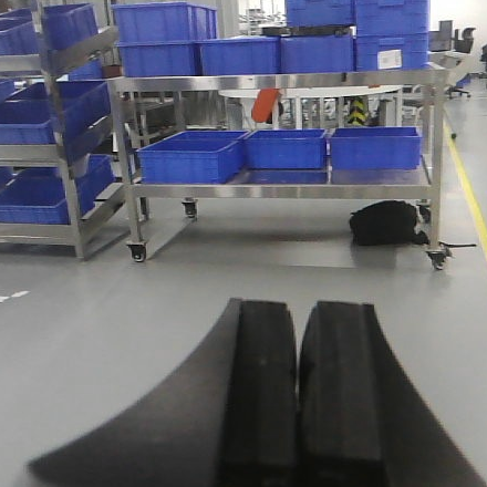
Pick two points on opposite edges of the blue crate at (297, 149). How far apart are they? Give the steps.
Physical size ≈ 39.4 cm
Edges: (246, 149), (325, 149)
Apparent size = 325 − 246 = 79 px
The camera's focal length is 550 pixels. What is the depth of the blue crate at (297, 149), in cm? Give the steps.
Depth = focal length × physical size ÷ apparent size = 550 × 39.4 ÷ 79 = 274.3 cm
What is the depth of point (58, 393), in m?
1.620
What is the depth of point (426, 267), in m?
2.371
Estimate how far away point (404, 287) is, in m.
2.200
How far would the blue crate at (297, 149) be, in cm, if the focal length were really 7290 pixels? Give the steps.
Depth = focal length × physical size ÷ apparent size = 7290 × 39.4 ÷ 79 = 3635.8 cm
